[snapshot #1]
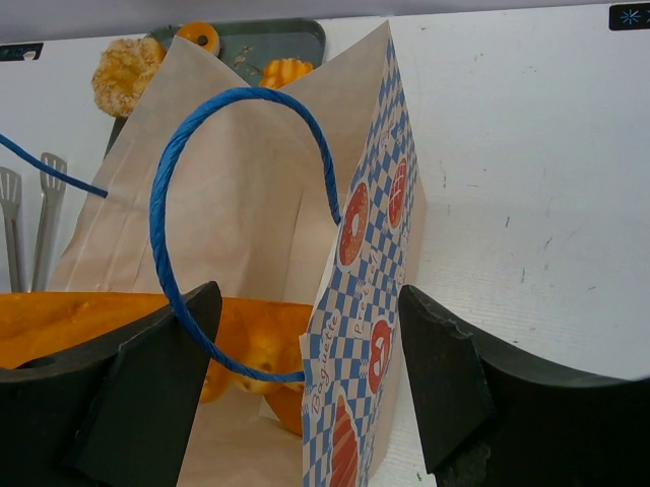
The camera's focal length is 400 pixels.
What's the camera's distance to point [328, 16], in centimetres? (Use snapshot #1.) about 54.9 cm
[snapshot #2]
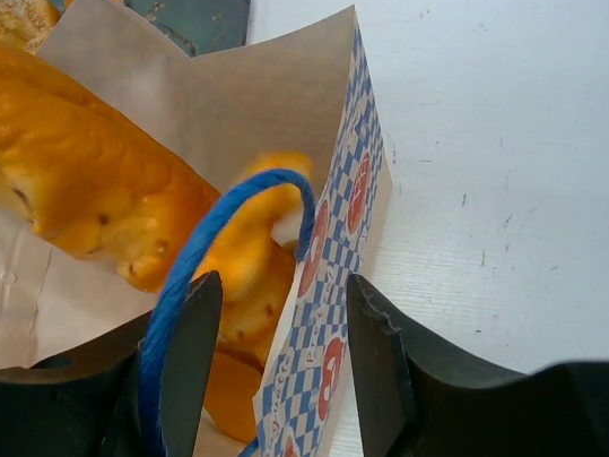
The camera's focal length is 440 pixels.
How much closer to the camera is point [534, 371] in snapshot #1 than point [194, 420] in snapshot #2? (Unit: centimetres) 4.5 cm
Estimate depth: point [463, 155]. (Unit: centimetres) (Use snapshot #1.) about 45.6 cm
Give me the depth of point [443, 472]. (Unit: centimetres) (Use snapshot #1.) about 9.6 cm
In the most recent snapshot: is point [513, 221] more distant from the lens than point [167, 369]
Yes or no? yes
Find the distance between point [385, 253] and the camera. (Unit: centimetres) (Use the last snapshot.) about 44.3 cm
